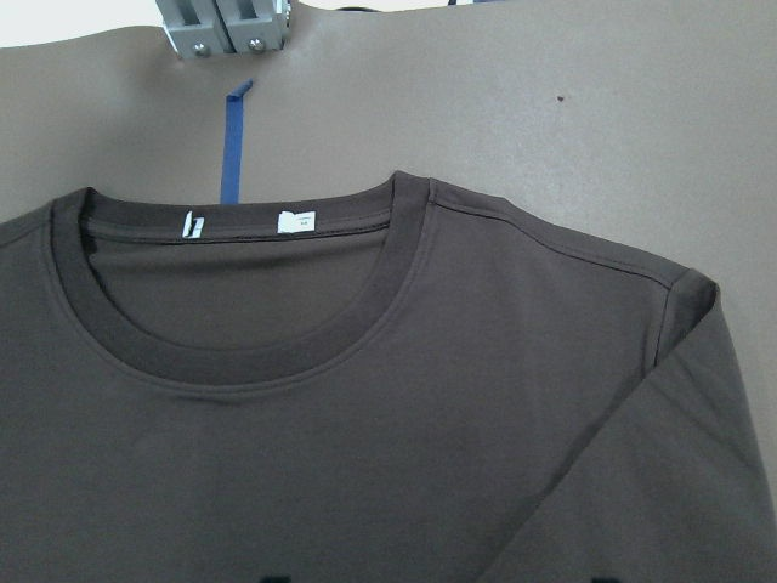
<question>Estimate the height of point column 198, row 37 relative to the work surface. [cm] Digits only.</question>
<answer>1.6</answer>
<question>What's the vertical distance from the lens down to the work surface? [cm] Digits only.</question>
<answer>28.5</answer>
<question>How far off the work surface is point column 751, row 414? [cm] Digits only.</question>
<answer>0.0</answer>
